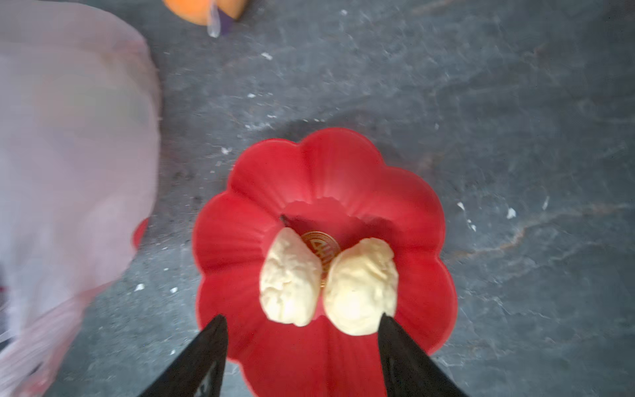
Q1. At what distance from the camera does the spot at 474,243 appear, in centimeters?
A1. 23.5 centimeters

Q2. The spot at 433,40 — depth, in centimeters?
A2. 25.9 centimeters

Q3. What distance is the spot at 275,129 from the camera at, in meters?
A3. 0.284 meters

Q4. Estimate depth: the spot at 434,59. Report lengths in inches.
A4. 10.1 inches

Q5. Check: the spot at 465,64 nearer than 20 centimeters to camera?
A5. no

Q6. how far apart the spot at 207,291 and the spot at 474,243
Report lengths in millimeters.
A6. 284 millimeters

